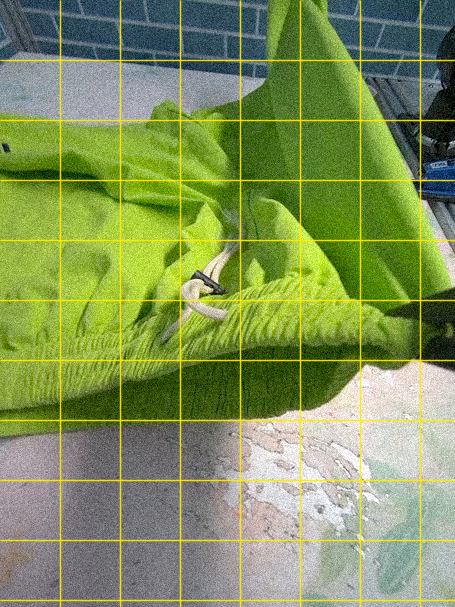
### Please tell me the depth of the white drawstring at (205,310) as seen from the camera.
approx. 0.128 metres

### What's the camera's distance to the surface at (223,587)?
approx. 0.136 metres

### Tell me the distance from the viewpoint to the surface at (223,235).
approx. 0.289 metres

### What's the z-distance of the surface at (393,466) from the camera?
approx. 0.173 metres

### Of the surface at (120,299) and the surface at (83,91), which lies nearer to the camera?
the surface at (120,299)

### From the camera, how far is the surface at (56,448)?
approx. 0.182 metres

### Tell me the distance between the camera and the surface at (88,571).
approx. 0.143 metres

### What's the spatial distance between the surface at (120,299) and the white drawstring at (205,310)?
approx. 0.136 metres

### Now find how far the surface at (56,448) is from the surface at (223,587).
approx. 0.138 metres

